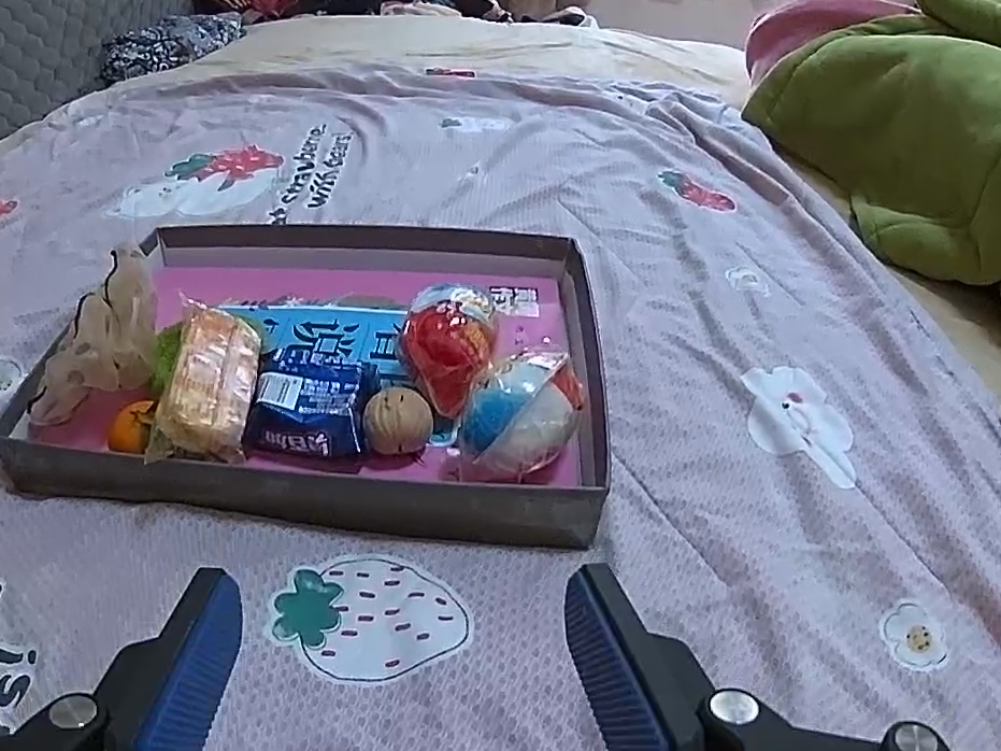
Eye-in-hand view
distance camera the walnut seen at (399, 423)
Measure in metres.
Roughly 0.298 m from the viewpoint.

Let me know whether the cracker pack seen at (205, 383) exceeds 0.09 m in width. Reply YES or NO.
NO

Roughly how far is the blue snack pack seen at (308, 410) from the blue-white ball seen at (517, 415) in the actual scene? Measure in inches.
3.8 in or so.

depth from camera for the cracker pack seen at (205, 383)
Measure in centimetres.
Somewhere near 28.1 cm.

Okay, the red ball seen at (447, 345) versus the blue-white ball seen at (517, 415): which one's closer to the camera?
the blue-white ball

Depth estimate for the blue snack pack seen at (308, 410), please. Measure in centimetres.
It's roughly 30.2 cm from the lens.

